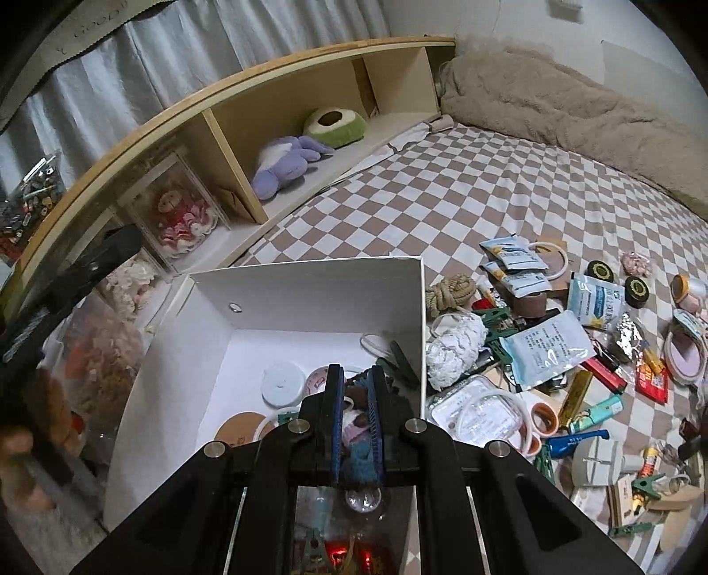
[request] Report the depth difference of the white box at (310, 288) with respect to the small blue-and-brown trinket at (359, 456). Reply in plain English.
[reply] 7.8cm.
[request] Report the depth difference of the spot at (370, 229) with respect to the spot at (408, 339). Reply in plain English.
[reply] 14.1cm.
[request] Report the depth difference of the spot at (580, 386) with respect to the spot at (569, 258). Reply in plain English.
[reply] -10.7cm.
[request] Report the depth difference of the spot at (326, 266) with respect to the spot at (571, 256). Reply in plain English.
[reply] -8.2cm.
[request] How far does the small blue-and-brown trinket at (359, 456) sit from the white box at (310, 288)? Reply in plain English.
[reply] It's about 16.2cm.
